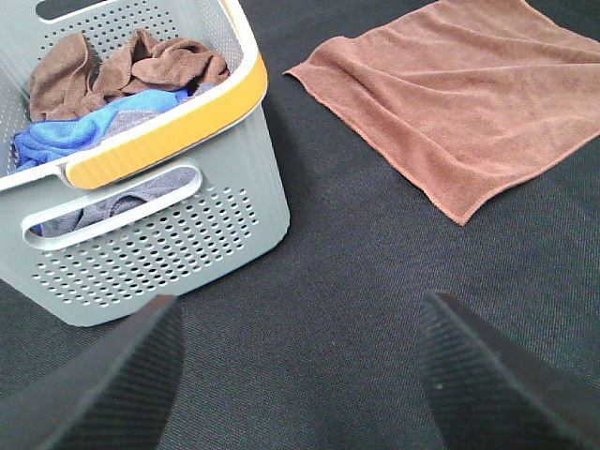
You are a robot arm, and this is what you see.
Is the grey basket at 169,235 nearer to the camera than the spot at 263,238, or the other way round? Reply in plain English.
Answer:
The grey basket at 169,235, by the look of it.
The spot at 435,83 vs the spot at 457,185, which is nearer the lens? Reply in plain English.
Answer:
The spot at 457,185, I think.
Is the spot at 277,32 located more distant from the camera compared to the spot at 548,153? (Y/N)
Answer:
Y
Is the spot at 120,56 nearer to the point the photo was taken from than the spot at 22,397? (Y/N)
Answer:
N
Taking depth into account, what's the distance between the grey basket at 169,235 and the spot at 277,32? [millimetres] Reply in plain English.
Answer:
Straight line: 433 millimetres.
If you stretched a string from the spot at 435,83 straight to the spot at 457,185, how long would it be? [millimetres] Reply in plain English.
Answer:
About 164 millimetres.
